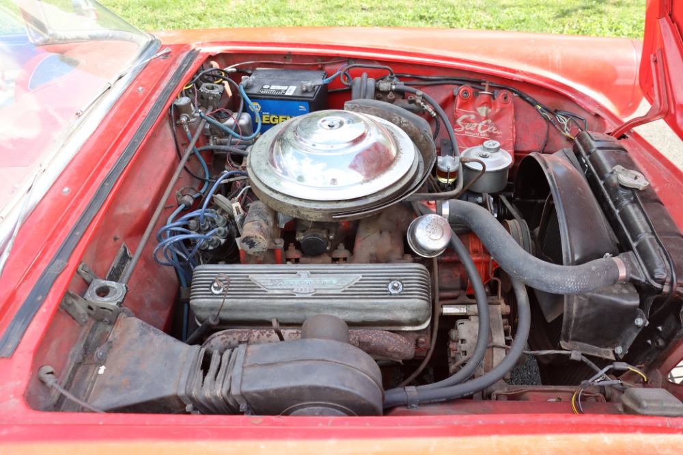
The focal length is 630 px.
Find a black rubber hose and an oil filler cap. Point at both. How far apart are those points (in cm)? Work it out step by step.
Black rubber hose: pixel (534, 264), depth ≈ 125.5 cm
Oil filler cap: pixel (429, 235), depth ≈ 126.4 cm
Gap in the image plane ≈ 21.7 cm
Depth gap = 126.4 − 125.5 = 0.9 cm
Straight-line distance = √(gap in the image plane² + depth gap²) = √(21.7² + 0.9²) = 21.7 cm
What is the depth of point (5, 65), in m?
1.550
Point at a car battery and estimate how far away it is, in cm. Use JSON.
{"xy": [285, 94], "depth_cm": 182.5}
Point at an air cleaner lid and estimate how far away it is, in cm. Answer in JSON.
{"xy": [332, 156], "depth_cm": 133.3}
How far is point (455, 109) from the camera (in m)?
1.877
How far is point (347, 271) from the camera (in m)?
1.281
